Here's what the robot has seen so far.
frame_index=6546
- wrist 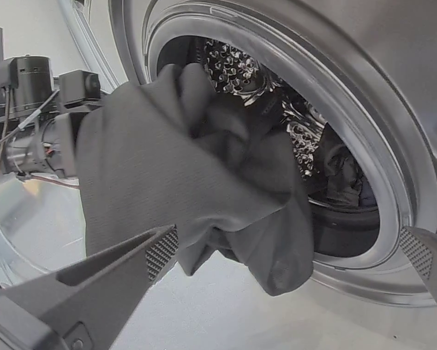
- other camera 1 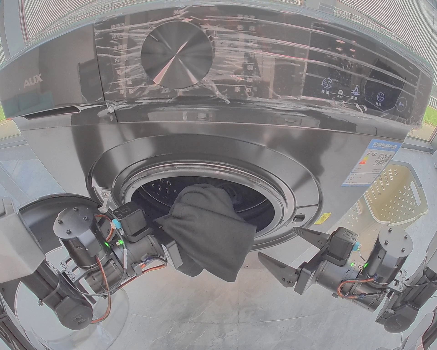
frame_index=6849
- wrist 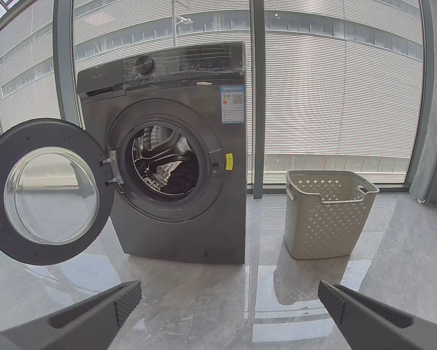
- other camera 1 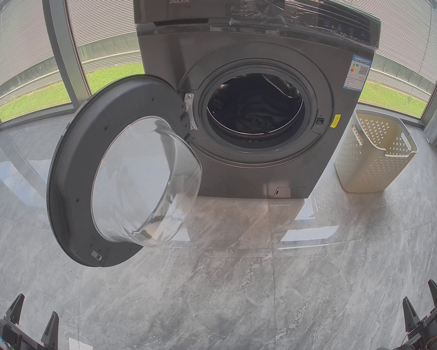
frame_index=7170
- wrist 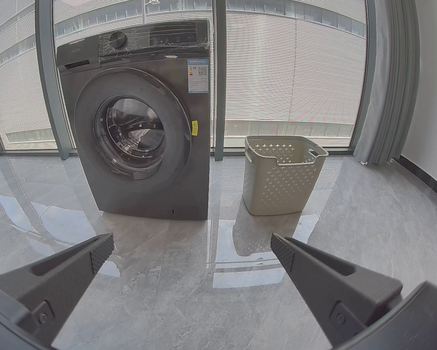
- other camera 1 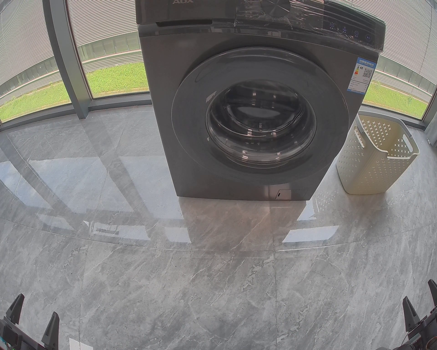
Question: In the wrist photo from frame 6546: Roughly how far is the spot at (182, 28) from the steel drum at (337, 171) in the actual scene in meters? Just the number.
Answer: 0.262

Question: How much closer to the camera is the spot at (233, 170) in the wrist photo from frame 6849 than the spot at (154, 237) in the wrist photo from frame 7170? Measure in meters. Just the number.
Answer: 0.120

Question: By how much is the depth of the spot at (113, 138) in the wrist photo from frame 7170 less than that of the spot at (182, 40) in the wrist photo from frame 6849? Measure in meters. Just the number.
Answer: 0.521

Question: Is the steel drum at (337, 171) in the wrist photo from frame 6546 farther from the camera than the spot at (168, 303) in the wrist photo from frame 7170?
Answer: No.

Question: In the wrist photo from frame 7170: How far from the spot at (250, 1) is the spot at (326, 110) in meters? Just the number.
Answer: 1.091

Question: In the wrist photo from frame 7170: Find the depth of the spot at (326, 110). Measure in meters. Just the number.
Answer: 1.357

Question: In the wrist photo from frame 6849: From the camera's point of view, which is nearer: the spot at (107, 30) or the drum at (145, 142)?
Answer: drum at (145, 142)

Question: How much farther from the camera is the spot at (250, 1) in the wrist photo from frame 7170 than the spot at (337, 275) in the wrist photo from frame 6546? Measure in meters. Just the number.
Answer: 0.507

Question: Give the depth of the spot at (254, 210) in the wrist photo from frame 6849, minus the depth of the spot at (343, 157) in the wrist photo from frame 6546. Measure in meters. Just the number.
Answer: 0.923

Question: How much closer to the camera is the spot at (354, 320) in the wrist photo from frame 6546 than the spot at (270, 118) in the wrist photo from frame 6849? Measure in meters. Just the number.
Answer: 0.792

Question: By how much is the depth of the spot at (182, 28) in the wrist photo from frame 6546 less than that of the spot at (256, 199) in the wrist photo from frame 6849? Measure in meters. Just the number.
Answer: 1.200

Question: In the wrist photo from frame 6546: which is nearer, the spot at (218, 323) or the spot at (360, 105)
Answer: spot at (360, 105)

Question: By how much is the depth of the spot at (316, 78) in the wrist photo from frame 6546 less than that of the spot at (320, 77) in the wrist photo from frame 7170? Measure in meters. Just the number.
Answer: 1.083

